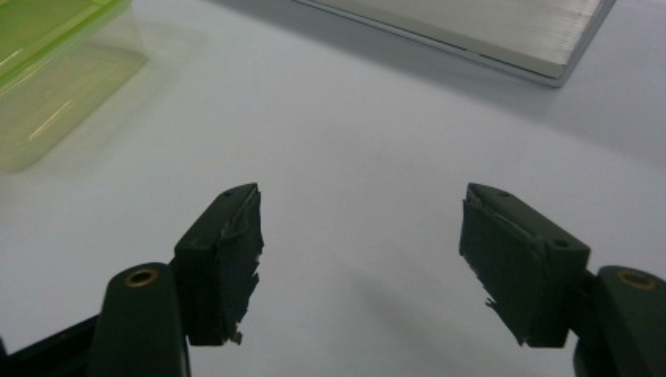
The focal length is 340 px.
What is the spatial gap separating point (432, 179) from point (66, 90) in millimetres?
257

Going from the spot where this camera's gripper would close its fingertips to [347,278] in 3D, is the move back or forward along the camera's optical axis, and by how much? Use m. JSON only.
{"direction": "forward", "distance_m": 0.044}

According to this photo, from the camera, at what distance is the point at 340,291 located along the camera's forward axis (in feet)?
0.50

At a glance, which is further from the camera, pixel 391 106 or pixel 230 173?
pixel 391 106

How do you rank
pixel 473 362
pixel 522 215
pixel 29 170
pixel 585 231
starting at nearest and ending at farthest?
1. pixel 522 215
2. pixel 473 362
3. pixel 585 231
4. pixel 29 170

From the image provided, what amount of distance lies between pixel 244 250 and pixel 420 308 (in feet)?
0.31

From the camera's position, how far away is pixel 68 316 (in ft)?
0.49

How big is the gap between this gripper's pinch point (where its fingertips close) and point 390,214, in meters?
0.07

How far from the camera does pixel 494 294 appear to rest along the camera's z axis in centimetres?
8.5

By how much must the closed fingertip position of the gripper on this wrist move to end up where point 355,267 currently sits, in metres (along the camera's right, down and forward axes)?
(0.002, 0.031, 0.047)

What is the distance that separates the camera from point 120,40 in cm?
27.2

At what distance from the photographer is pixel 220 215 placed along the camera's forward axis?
80 mm

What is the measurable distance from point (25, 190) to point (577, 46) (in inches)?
13.08

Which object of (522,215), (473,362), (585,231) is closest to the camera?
(522,215)

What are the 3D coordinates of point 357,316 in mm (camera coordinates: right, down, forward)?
(11, 55, 146)

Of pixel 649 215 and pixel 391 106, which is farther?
pixel 391 106

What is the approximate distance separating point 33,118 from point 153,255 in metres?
0.15

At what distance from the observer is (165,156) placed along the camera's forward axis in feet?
0.66

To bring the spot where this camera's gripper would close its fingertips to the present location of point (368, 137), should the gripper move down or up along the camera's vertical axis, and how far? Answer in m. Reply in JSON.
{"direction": "up", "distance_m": 0.037}

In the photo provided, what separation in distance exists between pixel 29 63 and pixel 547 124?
29.4cm

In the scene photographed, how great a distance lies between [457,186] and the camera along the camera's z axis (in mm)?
183

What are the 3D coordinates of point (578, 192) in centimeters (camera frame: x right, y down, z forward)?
(12.9, 0.2, 17.7)

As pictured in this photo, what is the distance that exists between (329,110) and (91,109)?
0.523 feet

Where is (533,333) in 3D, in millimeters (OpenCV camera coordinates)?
(42, 31, 71)

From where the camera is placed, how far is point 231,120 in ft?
0.71

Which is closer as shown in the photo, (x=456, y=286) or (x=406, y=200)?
(x=456, y=286)

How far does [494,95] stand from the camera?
223 mm
